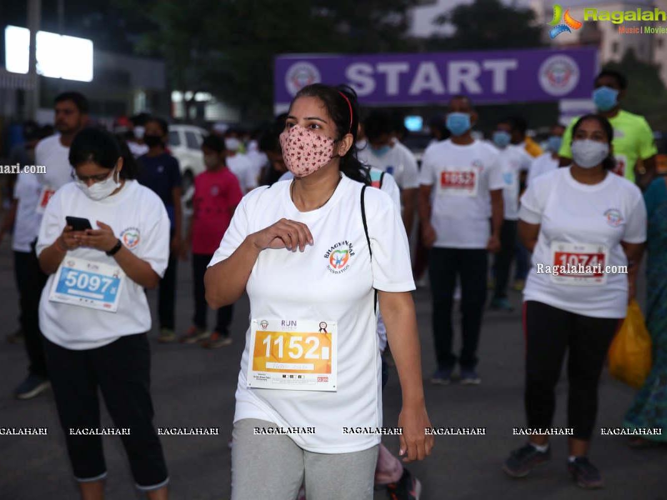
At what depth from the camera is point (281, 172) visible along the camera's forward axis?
5.39m

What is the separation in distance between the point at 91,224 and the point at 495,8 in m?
55.2

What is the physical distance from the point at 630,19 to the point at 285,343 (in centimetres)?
464

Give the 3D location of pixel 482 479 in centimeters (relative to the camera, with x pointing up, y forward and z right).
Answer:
(-133, 503, 87)

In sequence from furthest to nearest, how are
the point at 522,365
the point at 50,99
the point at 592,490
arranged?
the point at 50,99, the point at 522,365, the point at 592,490

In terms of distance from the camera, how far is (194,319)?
8.51 meters

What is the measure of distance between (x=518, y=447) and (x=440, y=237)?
207 centimetres

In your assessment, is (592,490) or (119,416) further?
(592,490)

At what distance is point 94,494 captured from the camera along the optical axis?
403cm

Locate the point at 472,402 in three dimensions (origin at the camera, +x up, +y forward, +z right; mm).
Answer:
(-1137, 6475, 1036)

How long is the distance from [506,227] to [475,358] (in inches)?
145

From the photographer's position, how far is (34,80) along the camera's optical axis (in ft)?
54.1

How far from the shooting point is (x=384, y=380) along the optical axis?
141 inches

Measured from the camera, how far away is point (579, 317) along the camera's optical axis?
4865mm

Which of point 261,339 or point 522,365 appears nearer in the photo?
point 261,339

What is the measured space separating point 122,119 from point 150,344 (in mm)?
14985

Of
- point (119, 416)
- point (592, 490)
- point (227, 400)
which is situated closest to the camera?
point (119, 416)

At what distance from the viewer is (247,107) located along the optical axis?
4070cm

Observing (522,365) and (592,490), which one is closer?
(592,490)

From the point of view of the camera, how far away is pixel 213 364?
7.58m

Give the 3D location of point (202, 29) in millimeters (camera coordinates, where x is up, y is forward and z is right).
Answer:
(9655, 37836, -5753)

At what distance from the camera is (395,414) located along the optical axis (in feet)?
20.3

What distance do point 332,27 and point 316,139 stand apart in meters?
38.2
